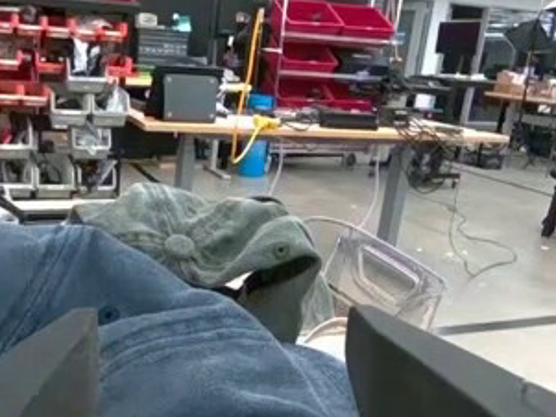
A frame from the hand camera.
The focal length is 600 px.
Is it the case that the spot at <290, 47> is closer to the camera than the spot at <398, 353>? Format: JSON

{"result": false}

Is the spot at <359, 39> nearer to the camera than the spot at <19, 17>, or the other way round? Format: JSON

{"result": "spot at <19, 17>"}

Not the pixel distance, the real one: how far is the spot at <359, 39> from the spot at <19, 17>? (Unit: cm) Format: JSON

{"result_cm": 289}

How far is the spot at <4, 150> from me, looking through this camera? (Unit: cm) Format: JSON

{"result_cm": 232}

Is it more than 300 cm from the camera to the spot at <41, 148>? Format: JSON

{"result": false}

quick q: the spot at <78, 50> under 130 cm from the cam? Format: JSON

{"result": false}

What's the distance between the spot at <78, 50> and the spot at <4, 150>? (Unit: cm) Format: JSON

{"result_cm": 54}

